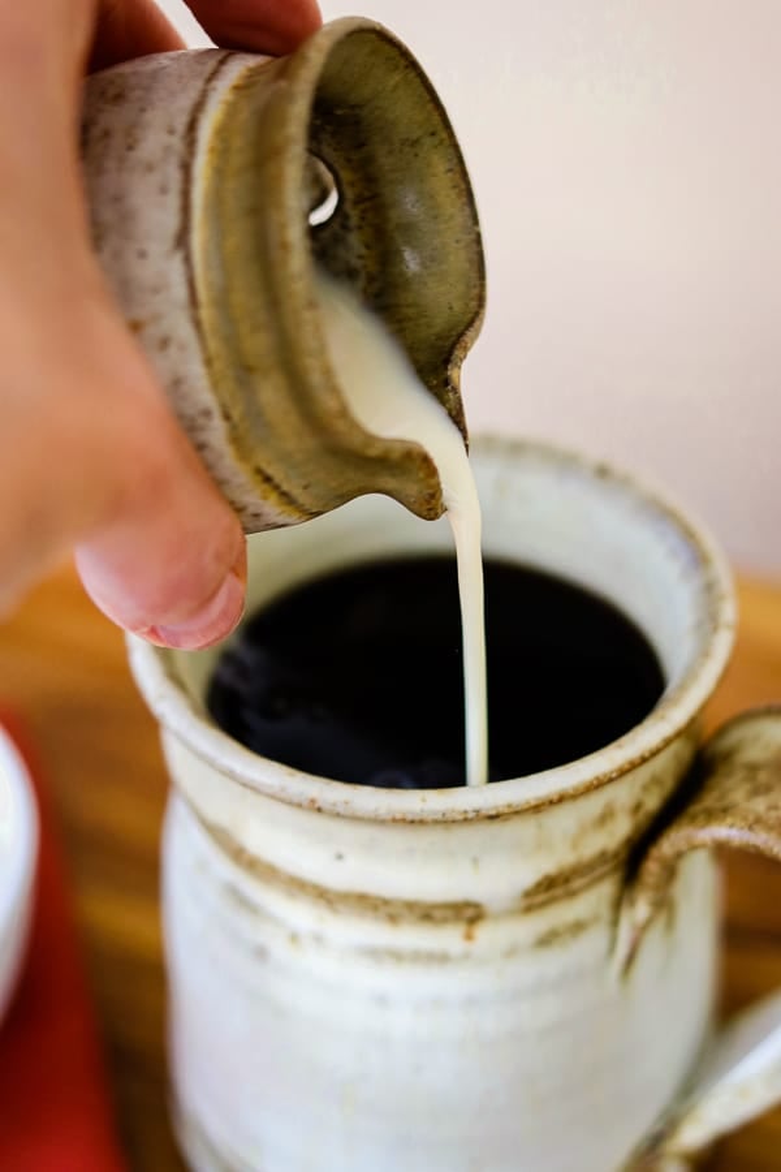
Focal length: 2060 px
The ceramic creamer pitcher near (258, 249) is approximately 5.4 cm in width.
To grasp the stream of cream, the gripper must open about 0.4 cm.
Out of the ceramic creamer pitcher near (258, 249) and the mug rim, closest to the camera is the ceramic creamer pitcher.
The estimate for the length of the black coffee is 7.4 cm.
